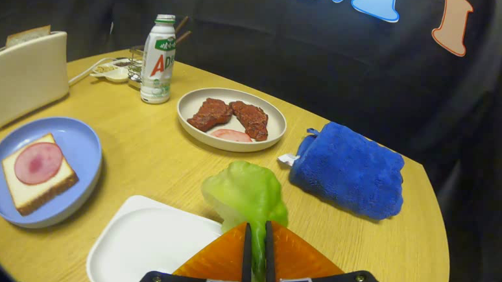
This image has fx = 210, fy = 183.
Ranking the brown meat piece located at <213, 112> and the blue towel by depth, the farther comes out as the brown meat piece.
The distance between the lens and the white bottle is 32.5 centimeters.
